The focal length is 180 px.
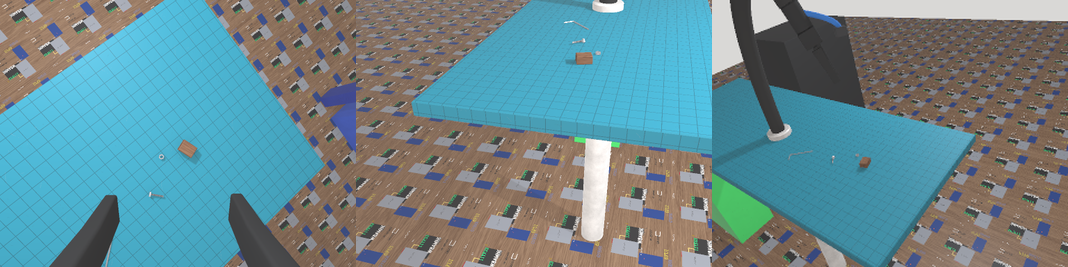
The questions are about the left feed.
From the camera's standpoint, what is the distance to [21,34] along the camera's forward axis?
1.15 m

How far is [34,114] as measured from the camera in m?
0.34

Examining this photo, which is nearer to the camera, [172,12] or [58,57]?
[172,12]

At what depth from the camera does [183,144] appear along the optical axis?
1.192 ft

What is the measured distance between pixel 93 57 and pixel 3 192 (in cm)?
30.6

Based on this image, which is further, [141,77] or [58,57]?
[58,57]

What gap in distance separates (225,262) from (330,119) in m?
1.69

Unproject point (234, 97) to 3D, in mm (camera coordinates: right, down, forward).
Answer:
(127, -82, 400)

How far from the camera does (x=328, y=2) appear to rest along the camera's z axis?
1521 mm

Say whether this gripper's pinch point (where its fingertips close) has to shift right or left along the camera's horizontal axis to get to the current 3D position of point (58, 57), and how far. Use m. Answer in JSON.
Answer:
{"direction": "left", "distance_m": 0.802}

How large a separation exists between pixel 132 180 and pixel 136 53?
264 millimetres

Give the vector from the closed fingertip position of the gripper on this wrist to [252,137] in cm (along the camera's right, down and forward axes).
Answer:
(17.5, -3.5, 30.2)

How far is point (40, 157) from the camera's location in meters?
0.34

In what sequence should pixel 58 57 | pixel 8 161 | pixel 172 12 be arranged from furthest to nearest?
pixel 58 57 > pixel 172 12 > pixel 8 161

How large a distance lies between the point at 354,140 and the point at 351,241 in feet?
2.89

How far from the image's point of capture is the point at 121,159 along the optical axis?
1.185ft

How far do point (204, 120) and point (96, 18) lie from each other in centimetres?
130.2

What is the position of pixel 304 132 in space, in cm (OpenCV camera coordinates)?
(105.1, -0.7, 146.7)

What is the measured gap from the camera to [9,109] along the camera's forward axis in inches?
13.03

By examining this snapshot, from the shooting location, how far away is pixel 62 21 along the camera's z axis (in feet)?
3.91

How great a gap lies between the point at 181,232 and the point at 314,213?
1647 millimetres

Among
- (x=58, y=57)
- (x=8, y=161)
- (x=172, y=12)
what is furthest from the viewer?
(x=58, y=57)

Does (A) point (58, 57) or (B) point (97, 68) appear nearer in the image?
(B) point (97, 68)

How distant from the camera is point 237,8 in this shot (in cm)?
139.0

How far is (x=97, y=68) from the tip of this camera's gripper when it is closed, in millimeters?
347

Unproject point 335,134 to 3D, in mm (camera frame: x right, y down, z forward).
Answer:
(1358, 12, 1515)
